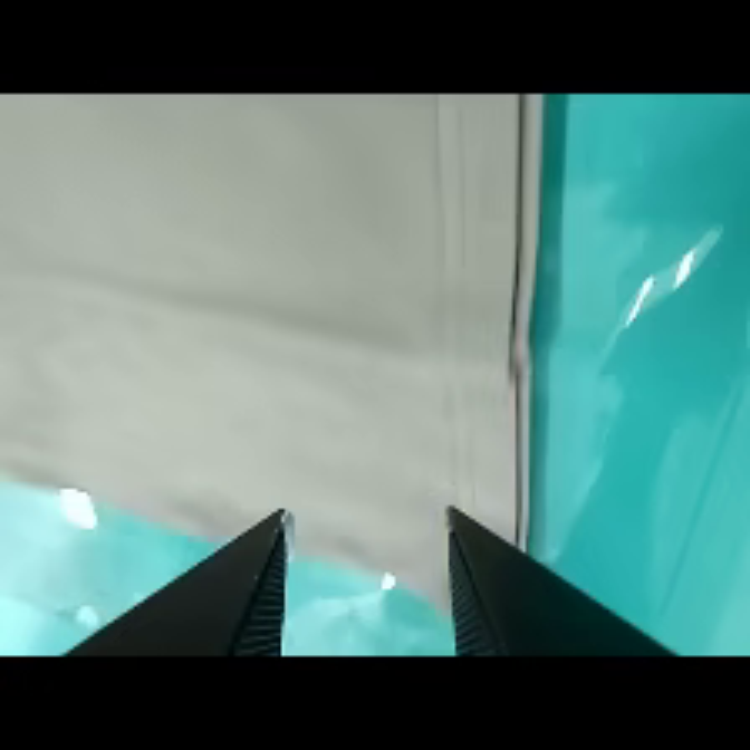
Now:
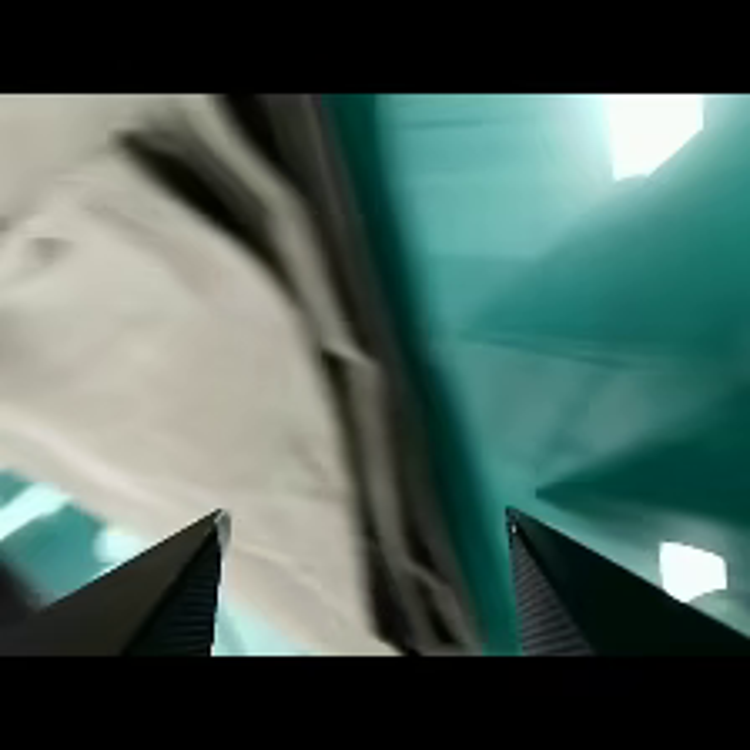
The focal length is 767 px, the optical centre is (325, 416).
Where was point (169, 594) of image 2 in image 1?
on the gripper
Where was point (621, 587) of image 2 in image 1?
on the gripper
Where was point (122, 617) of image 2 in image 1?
on the gripper
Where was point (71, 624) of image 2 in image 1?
on the gripper
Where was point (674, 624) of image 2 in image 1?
on the gripper
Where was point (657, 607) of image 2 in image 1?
on the gripper
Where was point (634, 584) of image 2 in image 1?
on the gripper
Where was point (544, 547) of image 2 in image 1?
on the gripper
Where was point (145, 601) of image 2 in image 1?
on the gripper
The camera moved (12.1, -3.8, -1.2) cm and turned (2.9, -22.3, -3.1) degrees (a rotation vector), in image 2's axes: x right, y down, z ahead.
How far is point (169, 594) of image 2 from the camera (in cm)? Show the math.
In image 1: it moves with the camera, so can't triangulate
Estimated depth: about 12.9 cm
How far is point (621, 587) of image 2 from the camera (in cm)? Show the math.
In image 1: it moves with the camera, so can't triangulate
Estimated depth: about 13.1 cm
